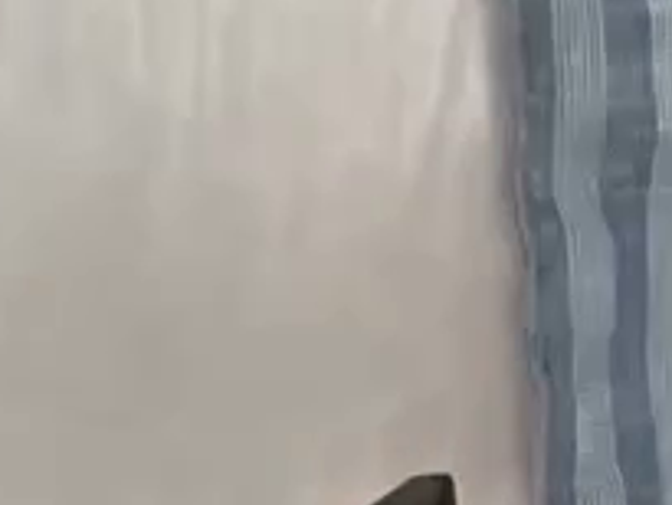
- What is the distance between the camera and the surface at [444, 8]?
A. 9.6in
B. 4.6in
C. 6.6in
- C
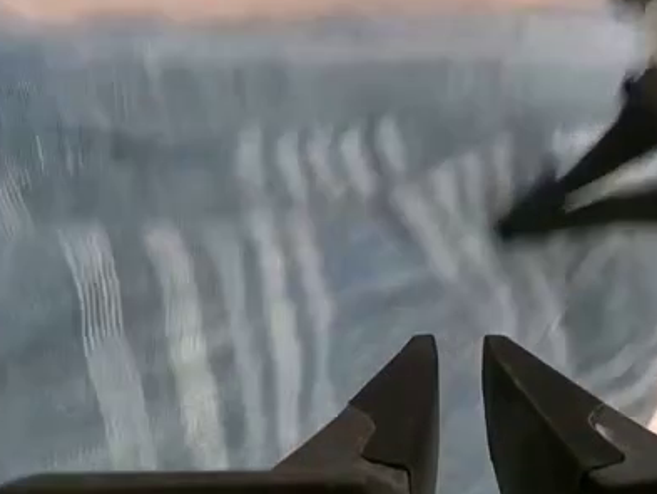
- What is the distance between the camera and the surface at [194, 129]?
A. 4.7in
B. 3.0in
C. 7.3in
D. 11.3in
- C
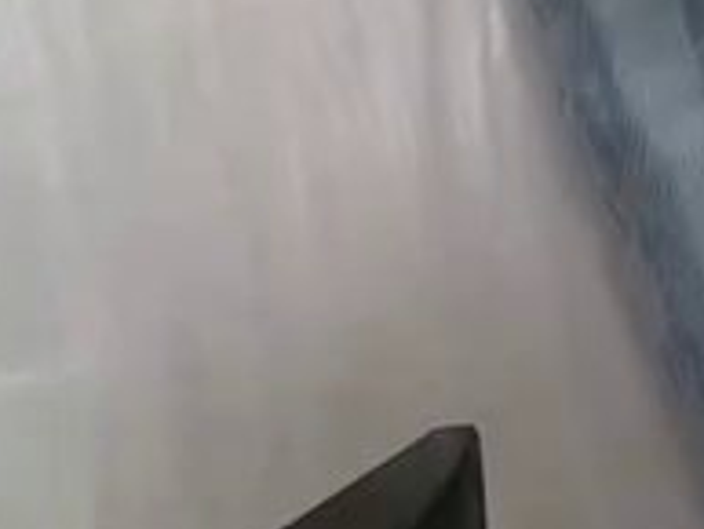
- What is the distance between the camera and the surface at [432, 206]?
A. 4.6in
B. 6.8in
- A
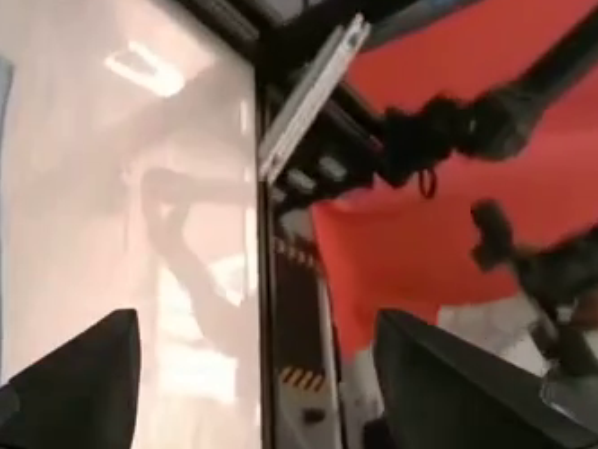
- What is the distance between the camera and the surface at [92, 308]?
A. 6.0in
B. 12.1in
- B
